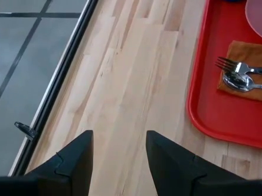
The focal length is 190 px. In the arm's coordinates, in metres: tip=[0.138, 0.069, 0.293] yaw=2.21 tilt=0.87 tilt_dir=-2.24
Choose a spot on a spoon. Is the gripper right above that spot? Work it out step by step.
Spoon: at (240, 84)
Going straight down, the gripper lands at: (158, 186)
Gap right in the picture ≈ 0.185 m
Gap up in the picture ≈ 0.182 m
Picture right, in the arm's axes = (cos(yaw), sin(yaw)) = (cos(2.21), sin(2.21)) = (-0.597, 0.803)
Picture up, in the arm's axes = (-sin(yaw), cos(yaw)) = (-0.803, -0.597)
Move = gap right * picture right + gap up * picture up = 0.185 * (-0.597, 0.803) + 0.182 * (-0.803, -0.597) = (-0.257, 0.040) m
Goal = tip + move = (0.138, 0.069) + (-0.257, 0.040) = (-0.119, 0.109) m
Distance to move = sqrt((-0.257)^2 + 0.040^2) = 0.260 m
Lined up (within 0.02 m)? 0.260 >= 0.02, so no
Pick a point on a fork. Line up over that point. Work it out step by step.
Fork: at (231, 64)
Going straight down, the gripper lands at: (158, 186)
Gap right in the picture ≈ 0.183 m
Gap up in the picture ≈ 0.231 m
Picture right, in the arm's axes = (cos(yaw), sin(yaw)) = (cos(2.21), sin(2.21)) = (-0.597, 0.803)
Picture up, in the arm's axes = (-sin(yaw), cos(yaw)) = (-0.803, -0.597)
Move = gap right * picture right + gap up * picture up = 0.183 * (-0.597, 0.803) + 0.231 * (-0.803, -0.597) = (-0.295, 0.009) m
Goal = tip + move = (0.138, 0.069) + (-0.295, 0.009) = (-0.157, 0.078) m
Distance to move = sqrt((-0.295)^2 + 0.009^2) = 0.295 m
Lined up before the move (within 0.02 m)? 0.295 >= 0.02, so no
